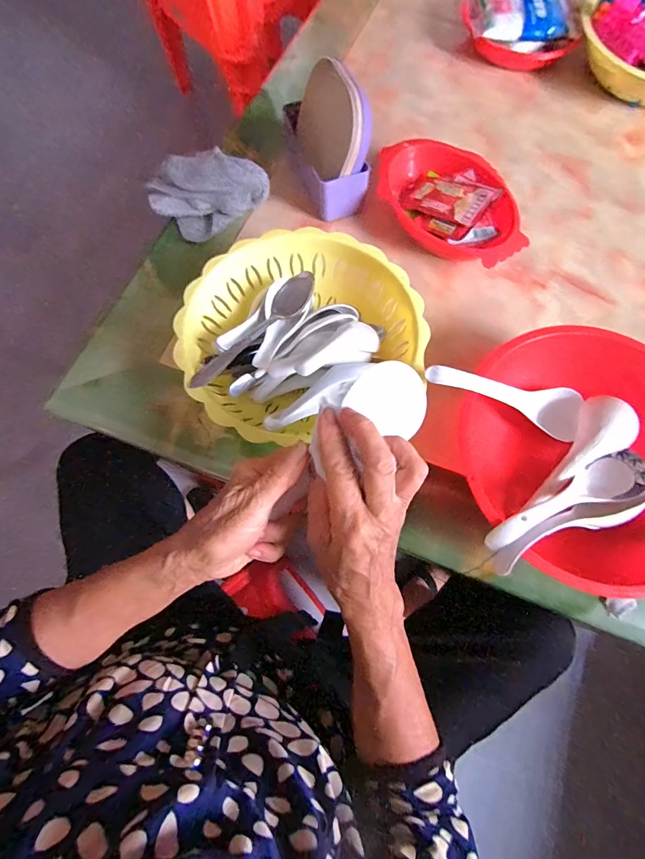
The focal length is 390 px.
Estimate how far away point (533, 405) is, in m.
0.38
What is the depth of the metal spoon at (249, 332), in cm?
40.7
